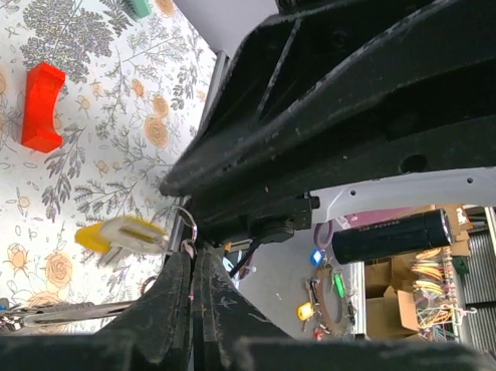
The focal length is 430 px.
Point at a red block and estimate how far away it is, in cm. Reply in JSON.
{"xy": [46, 77], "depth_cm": 38.9}
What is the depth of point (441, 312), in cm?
292.3
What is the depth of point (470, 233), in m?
3.822
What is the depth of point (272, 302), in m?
0.634
